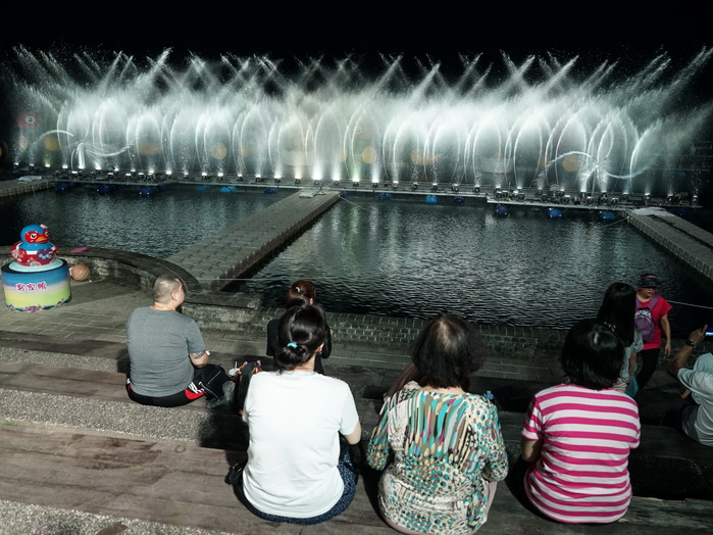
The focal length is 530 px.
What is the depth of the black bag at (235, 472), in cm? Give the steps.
Opposite edges: (246, 459), (233, 485)
Real size ≈ 18.5 cm
Apparent size = sqrt((246 - 233)^2 + (485 - 459)^2) = 29 px
Depth = focal length * real size / apparent size = 530 * 18.5 / 29 = 338.1 cm
